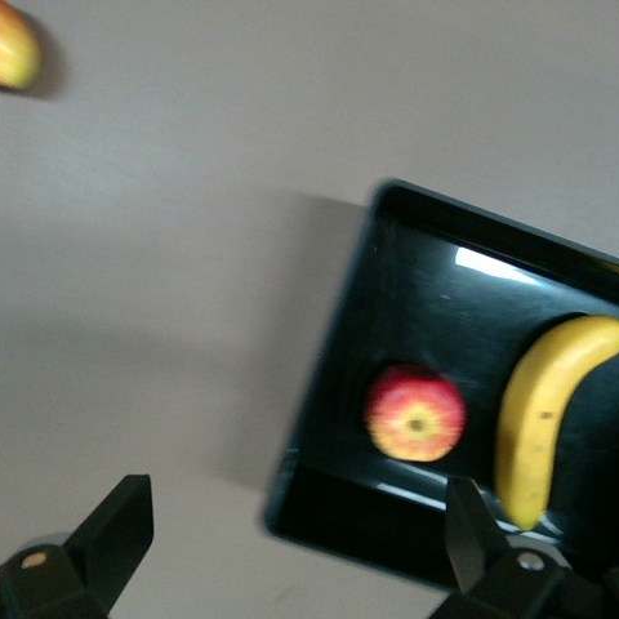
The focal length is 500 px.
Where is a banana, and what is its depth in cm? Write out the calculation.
Location: (546, 379)
Edges: (495, 488), (615, 318)
Apparent size = √((615 - 495)² + (488 - 318)²) = 208 px
Real size ≈ 16.1 cm
Distance = focal length × real size / apparent size = 500 × 16.1 / 208 = 38.7 cm
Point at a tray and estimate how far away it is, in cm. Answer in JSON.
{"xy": [453, 286], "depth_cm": 39.8}
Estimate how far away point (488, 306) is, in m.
0.40
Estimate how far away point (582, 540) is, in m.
0.42
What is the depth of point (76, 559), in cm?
11.2
